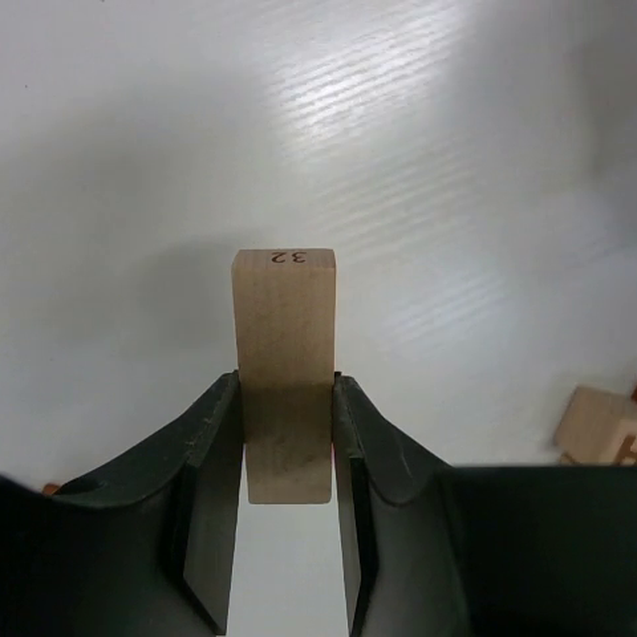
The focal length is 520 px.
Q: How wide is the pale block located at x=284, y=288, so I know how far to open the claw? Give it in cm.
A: 2.4
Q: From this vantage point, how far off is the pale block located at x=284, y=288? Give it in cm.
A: 12.3
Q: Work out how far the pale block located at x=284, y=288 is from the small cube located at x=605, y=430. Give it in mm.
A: 174
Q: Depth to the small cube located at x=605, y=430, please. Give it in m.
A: 0.221
